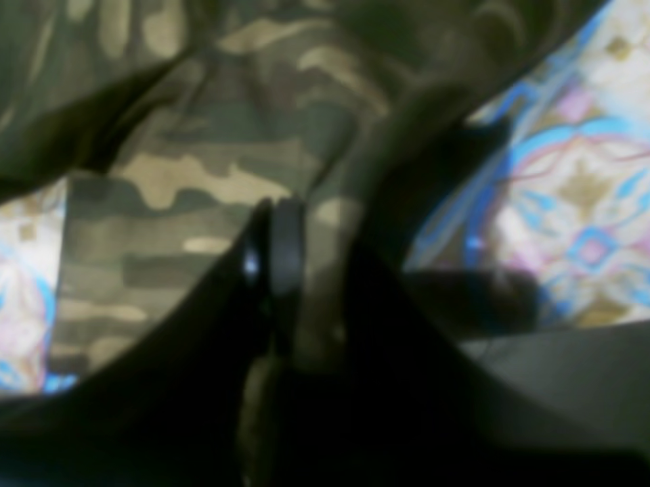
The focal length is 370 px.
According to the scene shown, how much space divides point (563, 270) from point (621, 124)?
5.1cm

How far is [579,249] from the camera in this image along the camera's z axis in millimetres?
130

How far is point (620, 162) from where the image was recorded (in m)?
0.128

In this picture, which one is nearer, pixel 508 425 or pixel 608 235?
pixel 508 425

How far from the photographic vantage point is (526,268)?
13.0cm

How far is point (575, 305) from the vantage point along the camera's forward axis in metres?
0.131

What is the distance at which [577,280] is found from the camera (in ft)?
0.428

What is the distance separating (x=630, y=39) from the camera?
0.428 ft

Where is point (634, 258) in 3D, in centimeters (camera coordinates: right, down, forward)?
(10.4, 0.5, 13.3)

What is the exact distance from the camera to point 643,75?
130 mm

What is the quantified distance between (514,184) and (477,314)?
0.148 feet

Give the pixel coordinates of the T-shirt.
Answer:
[188, 183]

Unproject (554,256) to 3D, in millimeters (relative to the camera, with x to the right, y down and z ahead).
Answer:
(76, 4, 130)

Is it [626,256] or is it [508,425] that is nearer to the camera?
[508,425]

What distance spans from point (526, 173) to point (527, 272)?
3.3cm

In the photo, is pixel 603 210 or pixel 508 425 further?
pixel 603 210

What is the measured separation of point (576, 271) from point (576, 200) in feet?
0.078

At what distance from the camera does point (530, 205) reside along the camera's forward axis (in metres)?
0.129
